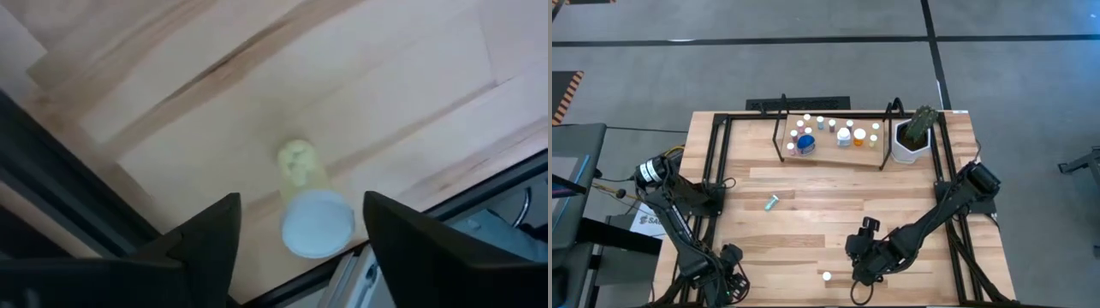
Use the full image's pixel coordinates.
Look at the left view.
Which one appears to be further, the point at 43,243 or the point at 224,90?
the point at 43,243

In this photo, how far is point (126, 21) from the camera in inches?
4.77

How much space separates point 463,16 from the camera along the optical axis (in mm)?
130

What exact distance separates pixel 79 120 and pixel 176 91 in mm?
52

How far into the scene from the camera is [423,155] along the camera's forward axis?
0.162 metres

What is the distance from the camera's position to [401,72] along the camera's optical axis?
5.49 inches

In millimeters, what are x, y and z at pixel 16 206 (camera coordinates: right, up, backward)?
(-147, -28, -155)

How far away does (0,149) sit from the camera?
0.415 feet

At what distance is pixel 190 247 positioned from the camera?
0.064 meters

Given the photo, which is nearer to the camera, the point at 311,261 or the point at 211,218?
the point at 211,218

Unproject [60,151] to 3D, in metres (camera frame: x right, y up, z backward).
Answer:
(-0.111, 0.003, -0.141)

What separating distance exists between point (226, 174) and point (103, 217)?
0.234ft

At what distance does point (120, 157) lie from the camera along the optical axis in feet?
0.489

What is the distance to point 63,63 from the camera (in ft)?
0.416

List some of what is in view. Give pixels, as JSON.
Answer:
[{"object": "yellow-green medicine bottle", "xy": [301, 172]}]

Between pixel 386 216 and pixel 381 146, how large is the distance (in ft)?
0.257

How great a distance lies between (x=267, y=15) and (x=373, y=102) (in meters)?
0.068

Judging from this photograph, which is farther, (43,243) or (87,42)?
(43,243)
